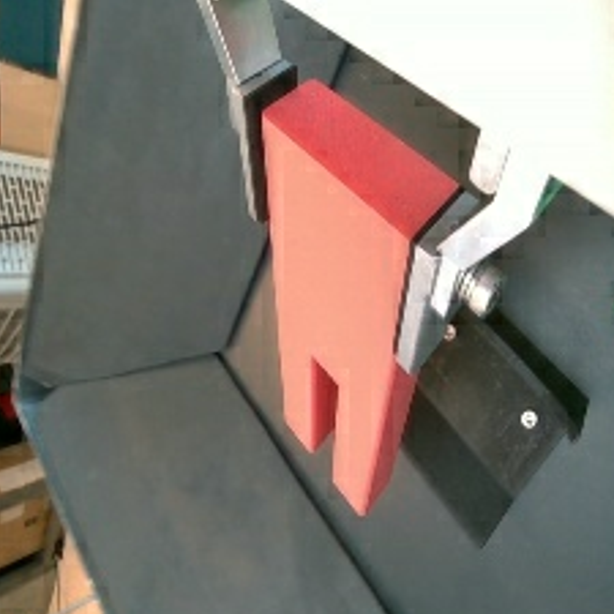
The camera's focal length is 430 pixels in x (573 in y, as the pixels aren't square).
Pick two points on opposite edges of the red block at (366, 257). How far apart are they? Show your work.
True span ≈ 14.3 cm
Opposite edges: (356, 109), (384, 487)
Span in the image = √((384 - 356)² + (487 - 109)²) = 379 px
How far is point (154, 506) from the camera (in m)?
0.446
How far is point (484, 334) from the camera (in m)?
0.279
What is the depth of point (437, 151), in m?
0.342
